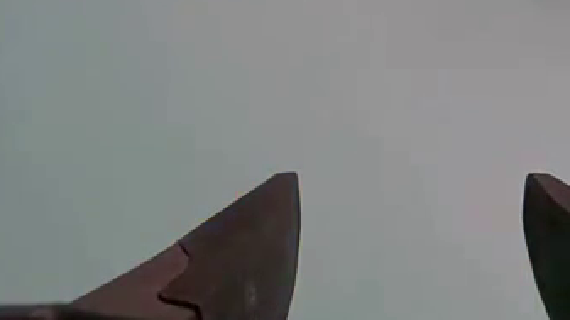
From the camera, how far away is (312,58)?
351mm

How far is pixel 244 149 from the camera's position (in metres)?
0.343

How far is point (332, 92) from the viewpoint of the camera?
0.340 metres

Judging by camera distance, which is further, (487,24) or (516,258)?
(487,24)

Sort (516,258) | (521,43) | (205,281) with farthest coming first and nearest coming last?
(521,43), (516,258), (205,281)

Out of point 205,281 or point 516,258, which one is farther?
point 516,258

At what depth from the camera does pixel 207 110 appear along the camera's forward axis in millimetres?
358

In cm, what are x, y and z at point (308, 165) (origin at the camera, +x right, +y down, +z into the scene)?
(1.5, 0.3, 32.9)

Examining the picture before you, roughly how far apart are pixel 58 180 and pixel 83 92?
0.198 feet

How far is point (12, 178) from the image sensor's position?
0.376 meters

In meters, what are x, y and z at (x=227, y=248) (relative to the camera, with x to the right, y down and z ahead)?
(-0.007, 0.011, 0.075)

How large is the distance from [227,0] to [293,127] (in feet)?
0.360

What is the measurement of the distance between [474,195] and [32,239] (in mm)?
264

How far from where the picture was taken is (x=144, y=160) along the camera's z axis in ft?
1.172

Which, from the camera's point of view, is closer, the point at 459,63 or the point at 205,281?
the point at 205,281

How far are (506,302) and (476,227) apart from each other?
0.041m

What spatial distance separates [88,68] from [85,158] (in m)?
0.065

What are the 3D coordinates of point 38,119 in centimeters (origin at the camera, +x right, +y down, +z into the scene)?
(-16.1, -2.8, 38.6)

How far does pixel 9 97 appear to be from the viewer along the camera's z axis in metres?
0.398

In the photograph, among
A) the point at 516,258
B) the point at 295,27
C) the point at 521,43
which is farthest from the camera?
the point at 295,27

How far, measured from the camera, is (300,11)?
364mm

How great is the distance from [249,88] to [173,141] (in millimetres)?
57

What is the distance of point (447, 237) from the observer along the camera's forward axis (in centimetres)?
29.5
